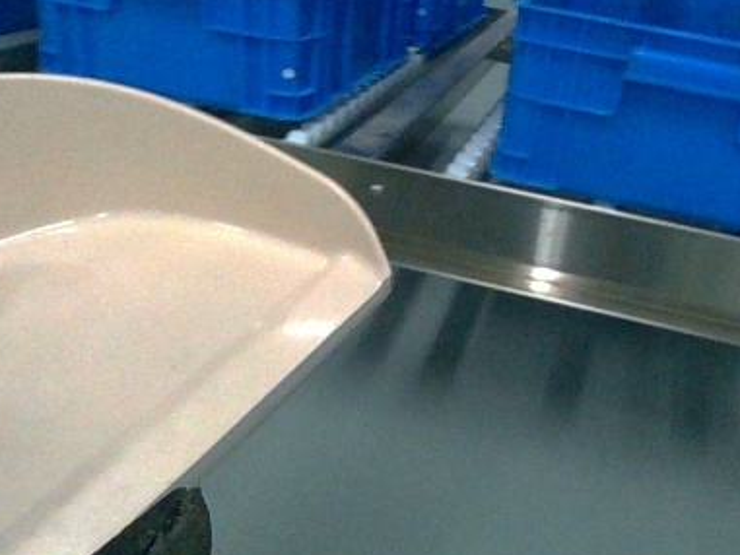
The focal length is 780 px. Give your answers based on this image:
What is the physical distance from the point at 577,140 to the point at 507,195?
0.304 feet

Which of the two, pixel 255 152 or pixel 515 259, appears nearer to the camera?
pixel 255 152

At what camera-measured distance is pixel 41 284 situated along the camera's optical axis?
29.9cm

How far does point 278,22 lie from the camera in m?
0.786

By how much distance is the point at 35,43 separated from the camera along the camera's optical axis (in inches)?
36.38

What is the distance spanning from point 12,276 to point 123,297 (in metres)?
0.046

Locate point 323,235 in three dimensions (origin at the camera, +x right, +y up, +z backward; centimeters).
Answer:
(-1.7, 1.6, -29.6)

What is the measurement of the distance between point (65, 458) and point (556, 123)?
567 mm

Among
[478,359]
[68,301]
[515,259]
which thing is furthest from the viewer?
[478,359]

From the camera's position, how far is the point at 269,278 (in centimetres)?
29.5

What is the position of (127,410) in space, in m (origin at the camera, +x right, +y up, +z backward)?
(-0.077, -0.043, -0.253)

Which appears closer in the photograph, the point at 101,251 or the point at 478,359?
the point at 101,251

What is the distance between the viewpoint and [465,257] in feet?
2.372

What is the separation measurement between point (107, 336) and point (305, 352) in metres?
0.072

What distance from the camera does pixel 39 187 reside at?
314 mm

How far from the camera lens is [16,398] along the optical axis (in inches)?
10.20

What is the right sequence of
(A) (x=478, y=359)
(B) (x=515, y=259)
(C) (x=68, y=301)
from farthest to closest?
(A) (x=478, y=359), (B) (x=515, y=259), (C) (x=68, y=301)

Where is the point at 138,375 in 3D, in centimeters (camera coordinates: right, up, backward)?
(-7.6, -3.3, -26.4)

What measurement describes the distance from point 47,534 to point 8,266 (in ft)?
0.422

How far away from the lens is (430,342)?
102.1 centimetres

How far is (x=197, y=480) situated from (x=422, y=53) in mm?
933

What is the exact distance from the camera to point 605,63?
658 millimetres
